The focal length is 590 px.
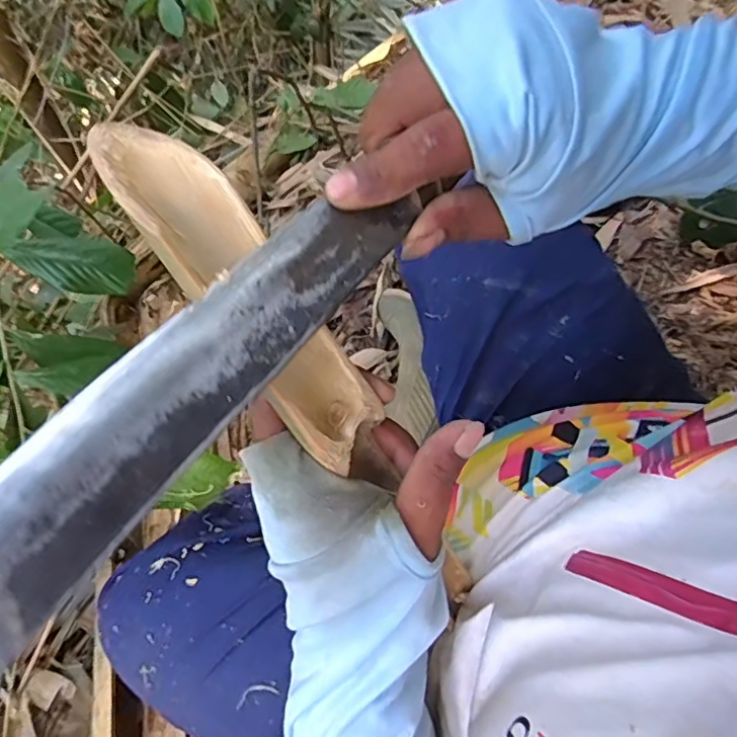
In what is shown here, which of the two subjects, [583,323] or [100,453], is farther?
[583,323]

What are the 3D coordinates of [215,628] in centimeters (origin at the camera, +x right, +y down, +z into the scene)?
(-13.3, 22.4, 50.8)

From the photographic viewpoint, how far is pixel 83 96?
178.3cm

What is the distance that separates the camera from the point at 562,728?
0.725 feet

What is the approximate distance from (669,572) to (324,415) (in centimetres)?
15.6

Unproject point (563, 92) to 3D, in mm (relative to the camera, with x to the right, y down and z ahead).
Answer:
(72, -102, 217)

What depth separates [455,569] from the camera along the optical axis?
1.102 ft

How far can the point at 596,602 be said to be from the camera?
255mm

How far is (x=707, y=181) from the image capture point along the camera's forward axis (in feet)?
0.974

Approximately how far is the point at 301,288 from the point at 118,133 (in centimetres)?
8.0

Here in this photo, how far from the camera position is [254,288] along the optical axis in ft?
0.681

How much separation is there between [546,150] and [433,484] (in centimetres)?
14.1

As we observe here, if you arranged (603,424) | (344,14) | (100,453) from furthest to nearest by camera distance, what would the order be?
(344,14)
(603,424)
(100,453)

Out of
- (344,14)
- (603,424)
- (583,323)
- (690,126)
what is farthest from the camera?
(344,14)

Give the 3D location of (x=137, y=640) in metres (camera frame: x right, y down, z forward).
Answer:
(-0.206, 0.242, 0.524)

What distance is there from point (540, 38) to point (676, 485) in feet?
0.644

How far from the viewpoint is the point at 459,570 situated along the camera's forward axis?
1.101 ft

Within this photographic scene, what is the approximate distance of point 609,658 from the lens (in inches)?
8.97

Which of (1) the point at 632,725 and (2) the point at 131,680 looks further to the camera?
(2) the point at 131,680

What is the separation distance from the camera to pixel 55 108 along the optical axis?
1.764 metres

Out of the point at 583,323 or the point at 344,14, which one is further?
the point at 344,14

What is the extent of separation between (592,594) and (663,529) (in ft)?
0.142

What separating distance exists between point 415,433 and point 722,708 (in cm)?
49.5
